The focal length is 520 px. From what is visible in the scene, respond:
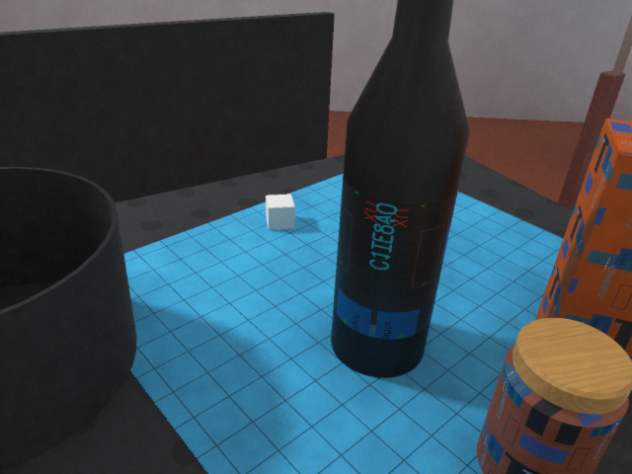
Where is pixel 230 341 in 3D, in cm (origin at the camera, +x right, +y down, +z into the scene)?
(-6.9, 8.4, 42.1)

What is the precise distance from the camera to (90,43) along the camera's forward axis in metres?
0.79

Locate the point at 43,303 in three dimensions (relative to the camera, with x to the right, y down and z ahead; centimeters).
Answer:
(-15.0, 3.7, 28.6)

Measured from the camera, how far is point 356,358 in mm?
391

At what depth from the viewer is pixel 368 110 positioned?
30.4 cm

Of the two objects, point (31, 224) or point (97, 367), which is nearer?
point (97, 367)

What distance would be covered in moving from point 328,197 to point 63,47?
475 mm

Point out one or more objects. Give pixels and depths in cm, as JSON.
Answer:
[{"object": "jar", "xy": [555, 401], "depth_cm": 26.4}]

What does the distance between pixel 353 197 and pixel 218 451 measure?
0.18 m

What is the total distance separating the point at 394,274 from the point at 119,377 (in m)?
0.21

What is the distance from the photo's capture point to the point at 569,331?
29.3 centimetres

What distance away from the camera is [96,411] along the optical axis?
354 millimetres

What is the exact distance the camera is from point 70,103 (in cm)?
81.5

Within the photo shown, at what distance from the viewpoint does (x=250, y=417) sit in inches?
14.16

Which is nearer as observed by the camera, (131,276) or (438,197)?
(438,197)

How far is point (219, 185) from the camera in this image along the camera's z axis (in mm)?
652

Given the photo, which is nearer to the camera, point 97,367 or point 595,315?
point 97,367

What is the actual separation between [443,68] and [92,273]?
238 mm
